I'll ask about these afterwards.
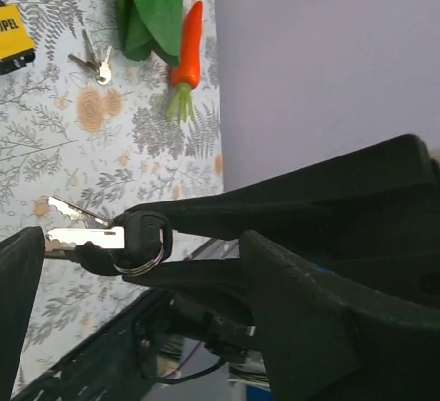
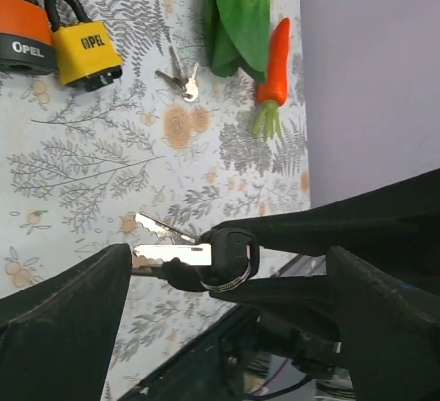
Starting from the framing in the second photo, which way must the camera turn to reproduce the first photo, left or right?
right
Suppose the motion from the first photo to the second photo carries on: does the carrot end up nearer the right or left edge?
right
